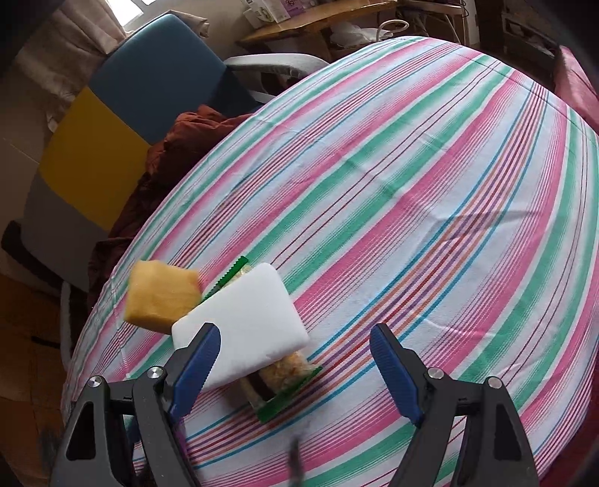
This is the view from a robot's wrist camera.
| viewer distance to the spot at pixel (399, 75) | 20.7 centimetres. |
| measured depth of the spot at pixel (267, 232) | 19.9 centimetres. |
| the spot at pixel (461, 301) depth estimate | 11.8 centimetres. |
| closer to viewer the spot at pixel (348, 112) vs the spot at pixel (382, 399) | The spot at pixel (382, 399). |
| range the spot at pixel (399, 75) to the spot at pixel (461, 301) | 28.8 centimetres. |
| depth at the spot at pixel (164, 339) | 20.9 centimetres. |
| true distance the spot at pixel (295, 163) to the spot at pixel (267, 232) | 7.9 centimetres. |
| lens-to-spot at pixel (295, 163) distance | 21.6 centimetres. |
